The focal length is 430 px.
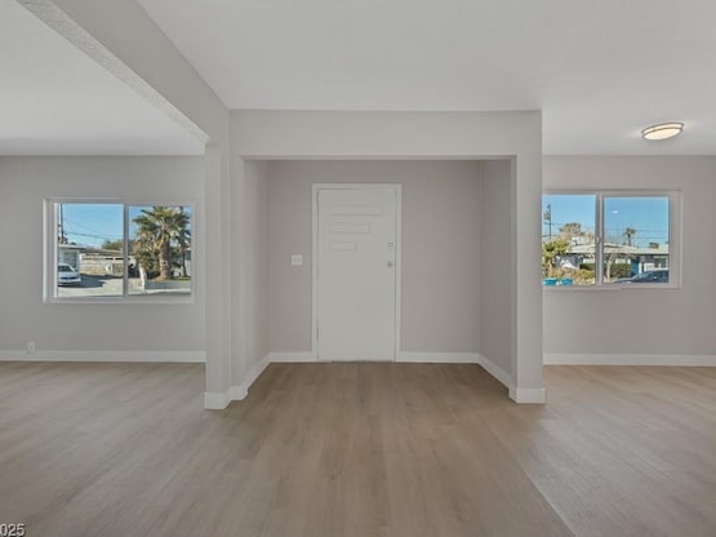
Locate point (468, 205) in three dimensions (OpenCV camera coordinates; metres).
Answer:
(1.38, -0.77, 5.25)

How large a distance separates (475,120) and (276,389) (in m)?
3.19

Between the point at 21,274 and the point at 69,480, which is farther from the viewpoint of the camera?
the point at 21,274

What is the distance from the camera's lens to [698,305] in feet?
17.1

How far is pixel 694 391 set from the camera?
4.16 meters

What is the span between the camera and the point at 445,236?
17.2 feet

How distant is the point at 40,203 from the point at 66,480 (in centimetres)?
431

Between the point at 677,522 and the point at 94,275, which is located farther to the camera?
the point at 94,275

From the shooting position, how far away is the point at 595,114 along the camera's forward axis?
12.7 feet

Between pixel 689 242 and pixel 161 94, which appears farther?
pixel 689 242

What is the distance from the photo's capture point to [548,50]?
2784 millimetres

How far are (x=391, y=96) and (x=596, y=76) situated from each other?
1551 mm

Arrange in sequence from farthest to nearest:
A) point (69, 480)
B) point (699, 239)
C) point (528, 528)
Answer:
point (699, 239)
point (69, 480)
point (528, 528)

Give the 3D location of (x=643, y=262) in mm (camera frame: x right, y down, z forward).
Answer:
(3600, -72, 5302)

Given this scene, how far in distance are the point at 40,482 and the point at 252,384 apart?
2024 mm

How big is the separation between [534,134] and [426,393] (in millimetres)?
2619

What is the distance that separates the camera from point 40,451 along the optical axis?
290cm

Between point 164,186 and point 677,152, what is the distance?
635 cm

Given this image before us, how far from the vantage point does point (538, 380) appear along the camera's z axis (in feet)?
12.6

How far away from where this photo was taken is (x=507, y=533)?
198 centimetres

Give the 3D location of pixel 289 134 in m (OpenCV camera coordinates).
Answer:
(-0.63, -1.23, 3.92)

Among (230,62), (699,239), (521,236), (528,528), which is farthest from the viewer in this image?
(699,239)

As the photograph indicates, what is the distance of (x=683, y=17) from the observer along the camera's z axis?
238 centimetres
